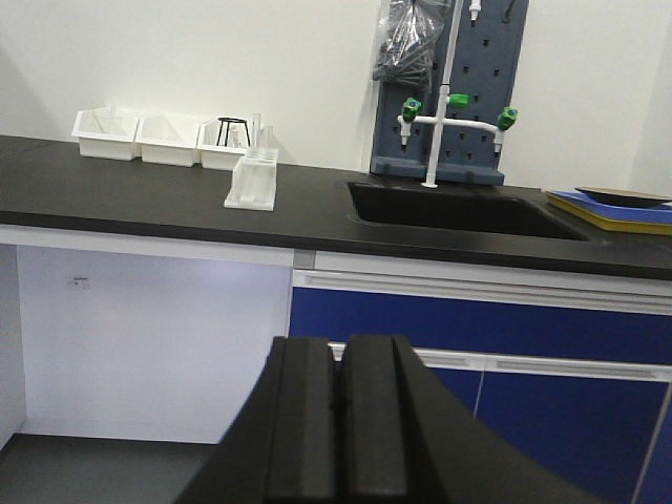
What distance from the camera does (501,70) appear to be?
155.2 centimetres

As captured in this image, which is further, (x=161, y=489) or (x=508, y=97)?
(x=508, y=97)

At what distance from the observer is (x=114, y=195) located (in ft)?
3.38

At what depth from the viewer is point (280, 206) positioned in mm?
1094

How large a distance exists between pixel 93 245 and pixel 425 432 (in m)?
0.92

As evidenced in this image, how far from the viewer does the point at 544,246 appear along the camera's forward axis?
1.02 meters

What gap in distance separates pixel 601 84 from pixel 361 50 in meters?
0.74

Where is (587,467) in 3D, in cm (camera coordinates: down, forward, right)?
(49.0, 111.3, 53.0)

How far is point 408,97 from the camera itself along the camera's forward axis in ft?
5.11

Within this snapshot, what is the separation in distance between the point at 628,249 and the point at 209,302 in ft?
3.11

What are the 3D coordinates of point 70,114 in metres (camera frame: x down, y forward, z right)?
(-0.359, 1.556, -0.785)

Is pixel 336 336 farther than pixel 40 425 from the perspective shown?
No

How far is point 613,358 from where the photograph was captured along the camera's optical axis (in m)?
1.04

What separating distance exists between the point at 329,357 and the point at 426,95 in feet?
5.08

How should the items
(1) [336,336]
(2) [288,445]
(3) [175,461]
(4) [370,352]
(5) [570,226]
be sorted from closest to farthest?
(2) [288,445]
(4) [370,352]
(1) [336,336]
(5) [570,226]
(3) [175,461]

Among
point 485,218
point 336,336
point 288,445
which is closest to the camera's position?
point 288,445

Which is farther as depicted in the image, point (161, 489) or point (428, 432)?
point (161, 489)

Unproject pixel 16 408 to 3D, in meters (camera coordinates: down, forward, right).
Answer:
(0.440, 1.337, -0.812)

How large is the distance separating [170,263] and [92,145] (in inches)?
15.42

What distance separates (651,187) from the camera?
1.62 m

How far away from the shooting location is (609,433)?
109.0cm

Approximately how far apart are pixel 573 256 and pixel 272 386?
99.2 cm

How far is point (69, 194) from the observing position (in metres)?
1.00
